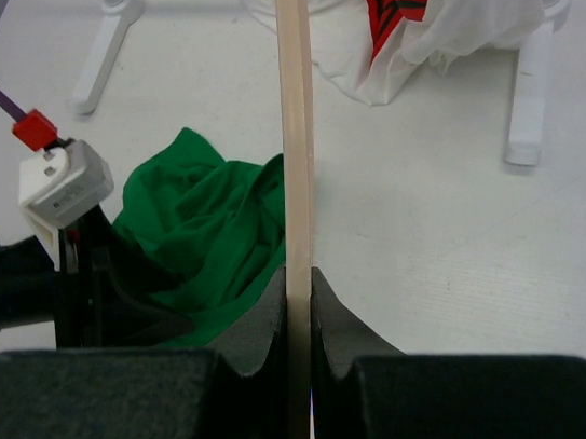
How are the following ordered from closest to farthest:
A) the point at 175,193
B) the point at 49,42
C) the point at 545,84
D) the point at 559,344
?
1. the point at 559,344
2. the point at 545,84
3. the point at 175,193
4. the point at 49,42

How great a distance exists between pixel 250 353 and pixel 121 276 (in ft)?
0.99

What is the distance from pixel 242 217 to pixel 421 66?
262 millimetres

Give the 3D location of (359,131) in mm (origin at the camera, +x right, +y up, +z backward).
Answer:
(75, 99, -475)

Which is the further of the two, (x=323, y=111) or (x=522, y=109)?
(x=323, y=111)

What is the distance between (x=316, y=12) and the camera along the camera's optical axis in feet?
1.72

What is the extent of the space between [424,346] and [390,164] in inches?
7.43

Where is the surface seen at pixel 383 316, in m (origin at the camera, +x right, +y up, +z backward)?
(0.088, -0.094, -0.412)

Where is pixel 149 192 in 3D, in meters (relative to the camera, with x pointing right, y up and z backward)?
(-0.162, 0.031, -0.482)

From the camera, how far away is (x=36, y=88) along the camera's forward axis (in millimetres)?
661

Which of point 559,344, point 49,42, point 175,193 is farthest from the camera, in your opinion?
point 49,42

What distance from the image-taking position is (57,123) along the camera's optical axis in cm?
62.5

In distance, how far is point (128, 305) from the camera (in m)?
0.32

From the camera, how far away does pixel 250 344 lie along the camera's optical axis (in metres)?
0.08

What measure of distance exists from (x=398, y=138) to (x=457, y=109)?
0.224 ft

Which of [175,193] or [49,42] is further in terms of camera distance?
[49,42]

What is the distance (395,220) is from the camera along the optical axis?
435mm

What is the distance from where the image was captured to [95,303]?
300 millimetres

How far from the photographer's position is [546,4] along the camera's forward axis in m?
0.42

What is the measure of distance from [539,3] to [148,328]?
37.3 cm

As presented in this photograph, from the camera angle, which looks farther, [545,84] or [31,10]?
[31,10]

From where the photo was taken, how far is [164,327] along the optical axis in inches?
13.78

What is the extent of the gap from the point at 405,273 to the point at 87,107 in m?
0.49
